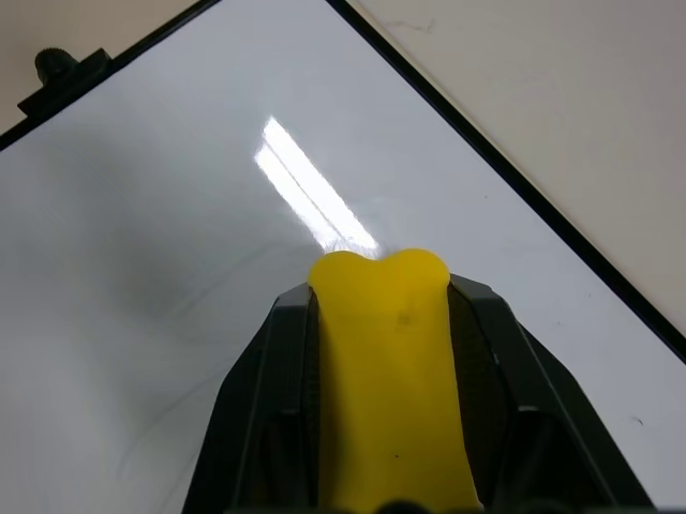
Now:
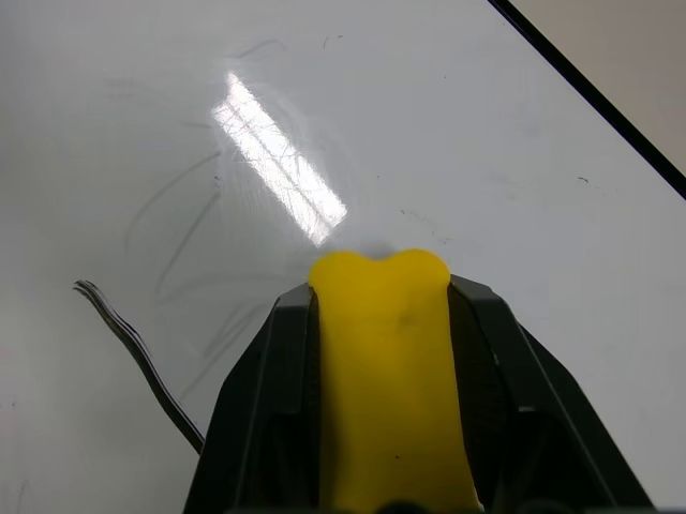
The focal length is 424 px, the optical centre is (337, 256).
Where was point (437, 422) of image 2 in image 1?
moved
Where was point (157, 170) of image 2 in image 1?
[167, 384]
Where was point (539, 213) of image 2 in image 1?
hidden
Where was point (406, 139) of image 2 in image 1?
hidden
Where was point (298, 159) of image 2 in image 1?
hidden
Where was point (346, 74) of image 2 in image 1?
hidden
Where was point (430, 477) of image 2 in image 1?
moved
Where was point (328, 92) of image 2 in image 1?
hidden
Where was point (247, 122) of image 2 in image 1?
hidden
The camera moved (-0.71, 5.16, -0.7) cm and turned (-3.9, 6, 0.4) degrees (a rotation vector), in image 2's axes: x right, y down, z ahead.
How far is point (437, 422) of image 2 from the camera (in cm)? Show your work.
Same point in image 1: it moved, so can't triangulate
Depth ≈ 7.9 cm
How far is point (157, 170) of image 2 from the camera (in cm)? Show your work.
Same point in image 1: (167, 384)
Lens distortion: small
With the camera's turn undone = (167, 384) rotated by (3.9, -6, -0.4) degrees = (118, 360)
Parallax in y = 360 - 170 = 190 px
Pixels from centre = 360 - 256 = 104 px
Depth = (focal length · move down - pixels from centre · move ahead) / parallax = (424 · 5.16 - 104 · (-0.7)) / 190 = (2187.84 - (-72.8)) / 190 = 2260.64 / 190 = 11.9 cm
